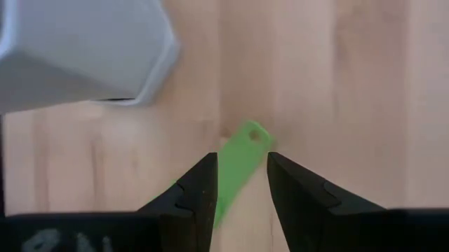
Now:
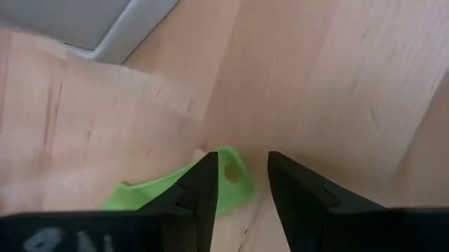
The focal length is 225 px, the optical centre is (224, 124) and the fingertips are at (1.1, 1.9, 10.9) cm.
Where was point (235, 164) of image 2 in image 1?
[256, 129]
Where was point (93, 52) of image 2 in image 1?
[135, 99]
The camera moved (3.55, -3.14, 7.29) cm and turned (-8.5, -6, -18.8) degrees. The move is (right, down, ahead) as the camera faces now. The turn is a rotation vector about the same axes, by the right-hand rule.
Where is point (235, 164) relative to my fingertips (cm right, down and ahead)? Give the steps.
Same point in image 1: (256, 129)
Lens distortion: small
With the camera's turn undone = (256, 129) rotated by (8.5, 6, 18.8) degrees = (282, 110)
Disparity in y = 110 - 164 = -54 px
Pixels from centre = 110 - 124 = -14 px
Depth = (focal length * move down - pixels from centre * move ahead) / disparity = (225 * (-3.14) - (-14) * 7.29) / (-54) = (-706.5 - (-102.06)) / (-54) = -604.44 / (-54) = 11.2 cm
Right of the camera = (x - centre x) * depth / focal length = (235 - 224) * 11.2 / 225 = 0.5 cm
Down from the camera = (y - centre y) * depth / focal length = (164 - 124) * 11.2 / 225 = 2.0 cm
From the fingertips = (right, down, depth) - fingertips = (0.5, 2.0, 11.2) - (1.1, 1.9, 10.9) = (-0.6, 0.1, 0.3) cm
Between the fingers? yes
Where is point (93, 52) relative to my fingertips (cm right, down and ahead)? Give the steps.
Same point in image 1: (135, 99)
Lens distortion: small
With the camera's turn undone = (135, 99) rotated by (8.5, 6, 18.8) degrees = (176, 42)
Disparity in x = 176 - 93 = 83 px
Pixels from centre = 176 - 224 = -48 px
Depth = (focal length * move right - pixels from centre * move ahead) / disparity = (225 * 3.55 - (-48) * 7.29) / 83 = (798.75 - (-349.92)) / 83 = 1148.67 / 83 = 13.8 cm
Right of the camera = (x - centre x) * depth / focal length = (93 - 224) * 13.8 / 225 = -8.0 cm
Down from the camera = (y - centre y) * depth / focal length = (52 - 124) * 13.8 / 225 = -4.4 cm
From the fingertips = (right, down, depth) - fingertips = (-8.0, -4.4, 13.8) - (1.1, 1.9, 10.9) = (-9.1, -6.3, 2.9) cm
Between the fingers? no
